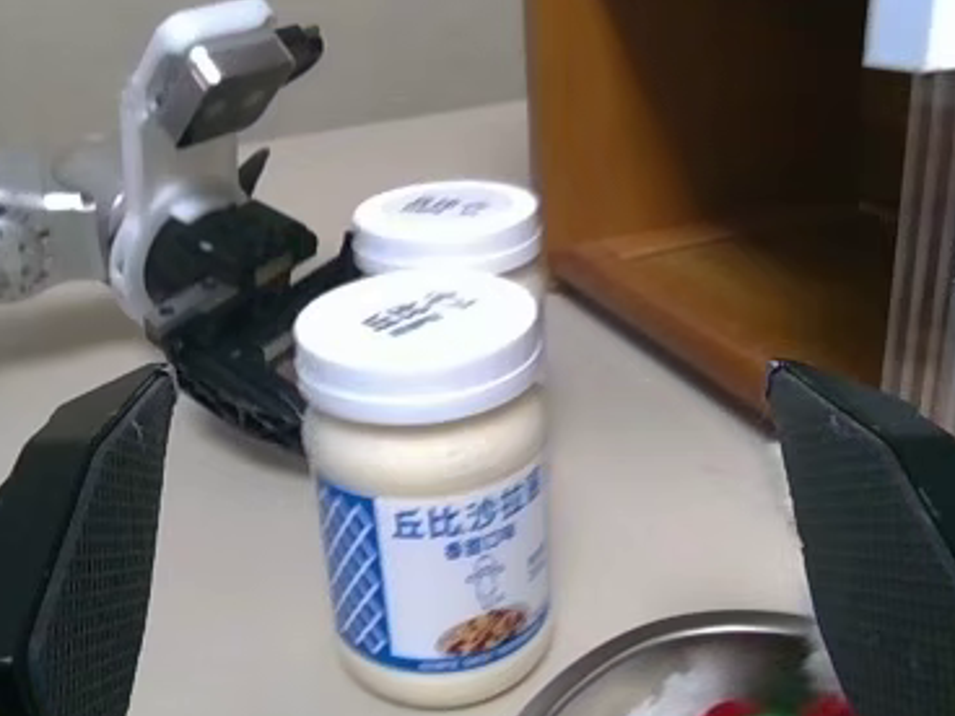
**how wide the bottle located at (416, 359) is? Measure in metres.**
0.054m or so.

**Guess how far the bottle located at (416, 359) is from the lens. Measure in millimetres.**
About 224mm from the camera.

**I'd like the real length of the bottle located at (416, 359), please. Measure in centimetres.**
Maybe 10.8cm.

